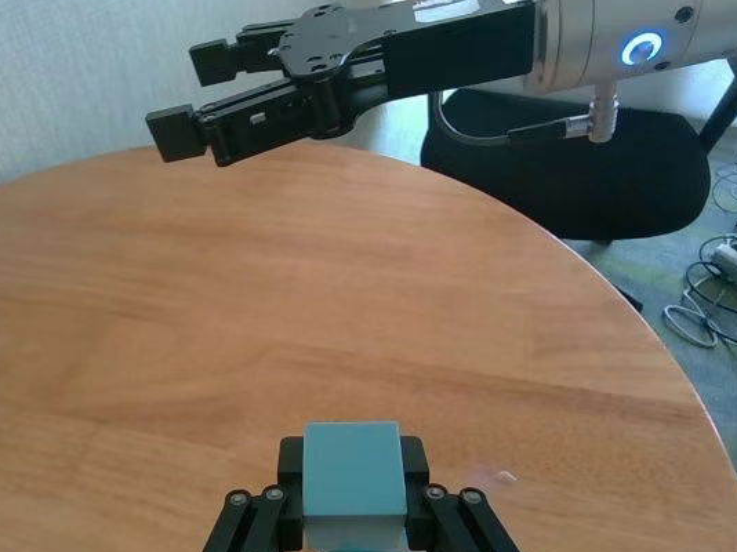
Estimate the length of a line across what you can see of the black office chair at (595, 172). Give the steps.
True size ≈ 50.1 cm
Edges: (421, 152), (708, 186)
Size in pixels = √((708 − 421)² + (186 − 152)²) = 289 px
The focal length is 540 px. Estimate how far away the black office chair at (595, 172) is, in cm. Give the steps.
Depth = focal length × true size ÷ size in pixels = 540 × 50.1 ÷ 289 = 93.6 cm
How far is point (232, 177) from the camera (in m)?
0.452
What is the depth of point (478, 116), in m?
1.012
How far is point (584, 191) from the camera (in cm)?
95.0
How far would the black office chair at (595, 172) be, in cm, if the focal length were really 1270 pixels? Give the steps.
Depth = focal length × true size ÷ size in pixels = 1270 × 50.1 ÷ 289 = 220.2 cm
